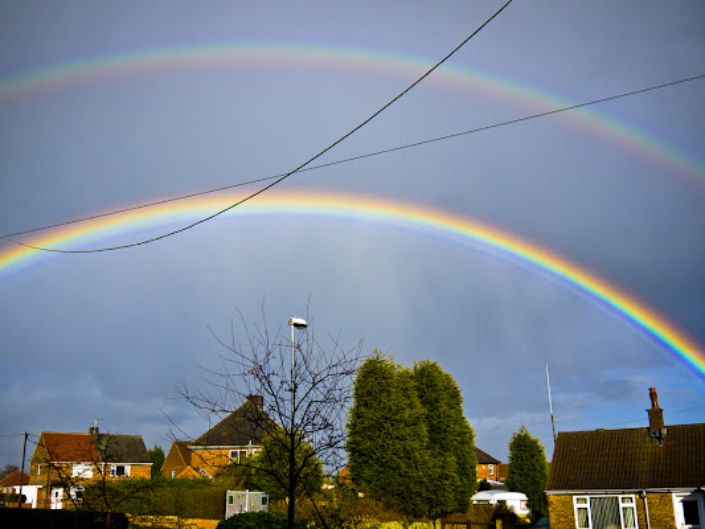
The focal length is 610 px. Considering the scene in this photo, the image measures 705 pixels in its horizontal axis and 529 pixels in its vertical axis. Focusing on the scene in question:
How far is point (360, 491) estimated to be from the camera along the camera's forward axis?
100 feet

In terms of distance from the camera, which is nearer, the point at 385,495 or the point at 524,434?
the point at 385,495

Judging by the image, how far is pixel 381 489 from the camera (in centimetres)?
3115

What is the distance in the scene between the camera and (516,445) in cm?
5154

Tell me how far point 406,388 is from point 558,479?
9.09 metres

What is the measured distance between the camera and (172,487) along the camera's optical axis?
4195cm

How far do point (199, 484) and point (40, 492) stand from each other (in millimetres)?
27739

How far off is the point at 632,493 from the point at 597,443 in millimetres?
3841

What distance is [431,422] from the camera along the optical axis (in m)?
37.9

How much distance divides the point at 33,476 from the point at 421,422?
165ft

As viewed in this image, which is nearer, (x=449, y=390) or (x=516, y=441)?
(x=449, y=390)

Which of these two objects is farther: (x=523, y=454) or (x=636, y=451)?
(x=523, y=454)

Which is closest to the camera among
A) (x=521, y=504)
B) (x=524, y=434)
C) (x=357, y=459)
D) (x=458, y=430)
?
(x=357, y=459)

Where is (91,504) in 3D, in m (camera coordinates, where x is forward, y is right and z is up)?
(12.91, -5.54, -5.13)

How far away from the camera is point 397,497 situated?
3116 cm

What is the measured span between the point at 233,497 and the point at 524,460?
28.9 m

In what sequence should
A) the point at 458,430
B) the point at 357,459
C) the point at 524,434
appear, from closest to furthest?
the point at 357,459
the point at 458,430
the point at 524,434

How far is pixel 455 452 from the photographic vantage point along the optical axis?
38.4 m

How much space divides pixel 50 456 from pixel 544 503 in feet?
143

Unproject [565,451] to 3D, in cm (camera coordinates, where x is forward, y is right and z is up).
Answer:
(3353, 1167, -1032)

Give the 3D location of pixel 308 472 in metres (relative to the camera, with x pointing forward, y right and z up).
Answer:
(10.09, -0.72, -3.47)

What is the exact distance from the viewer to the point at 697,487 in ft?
91.3

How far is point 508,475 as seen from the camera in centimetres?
5363
